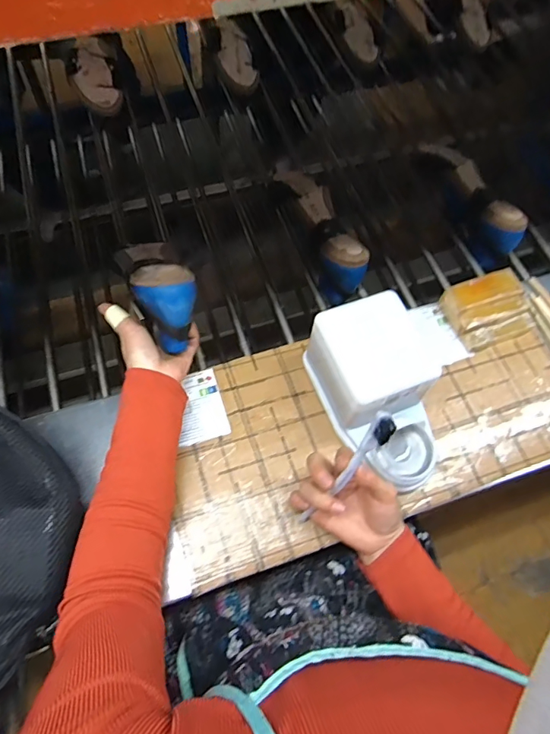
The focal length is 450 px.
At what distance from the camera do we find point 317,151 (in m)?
1.138

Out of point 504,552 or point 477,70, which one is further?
point 504,552

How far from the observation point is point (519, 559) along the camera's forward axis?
123.8 centimetres

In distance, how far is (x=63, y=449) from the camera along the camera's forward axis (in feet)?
1.646

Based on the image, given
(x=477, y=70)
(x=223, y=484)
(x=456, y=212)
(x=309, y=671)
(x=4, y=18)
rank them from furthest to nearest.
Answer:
(x=477, y=70) > (x=456, y=212) > (x=223, y=484) > (x=309, y=671) > (x=4, y=18)

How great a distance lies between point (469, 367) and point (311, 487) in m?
0.274

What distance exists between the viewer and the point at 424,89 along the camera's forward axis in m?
0.953

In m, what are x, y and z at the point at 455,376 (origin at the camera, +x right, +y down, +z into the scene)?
(0.224, 0.012, 0.556)

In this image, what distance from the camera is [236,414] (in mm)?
523

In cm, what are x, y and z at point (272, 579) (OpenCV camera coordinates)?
(-0.3, 24.6, 51.9)

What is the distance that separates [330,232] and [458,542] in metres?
0.968

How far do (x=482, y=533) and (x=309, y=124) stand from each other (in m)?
1.165

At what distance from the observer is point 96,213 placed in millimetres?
1096

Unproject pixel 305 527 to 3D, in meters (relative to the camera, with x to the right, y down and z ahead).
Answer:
(0.032, 0.169, 0.473)

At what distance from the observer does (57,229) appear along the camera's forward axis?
42.89 inches

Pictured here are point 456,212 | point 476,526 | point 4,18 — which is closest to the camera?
point 4,18

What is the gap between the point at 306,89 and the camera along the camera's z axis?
104.7cm

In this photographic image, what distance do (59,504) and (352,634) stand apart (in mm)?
269

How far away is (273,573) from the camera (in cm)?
51.9

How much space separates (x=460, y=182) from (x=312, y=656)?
2.221ft

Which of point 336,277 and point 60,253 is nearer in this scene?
point 336,277

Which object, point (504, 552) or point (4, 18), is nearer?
point (4, 18)

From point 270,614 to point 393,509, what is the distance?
0.175m
